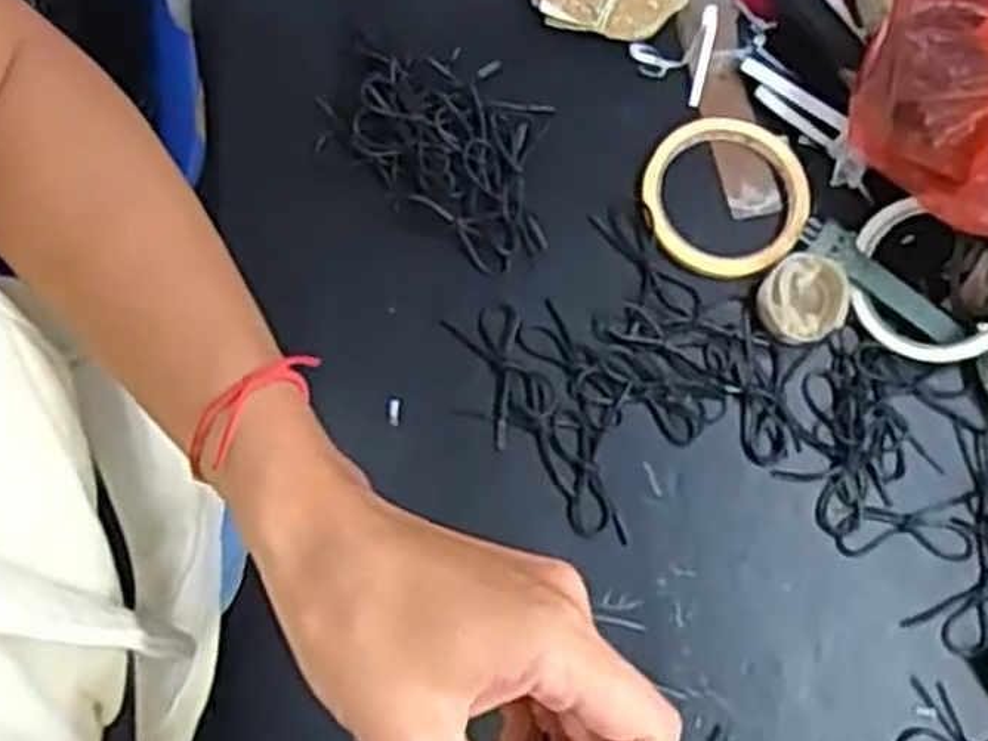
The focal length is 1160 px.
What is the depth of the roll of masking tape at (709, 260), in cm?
67.0
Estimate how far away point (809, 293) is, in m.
0.64
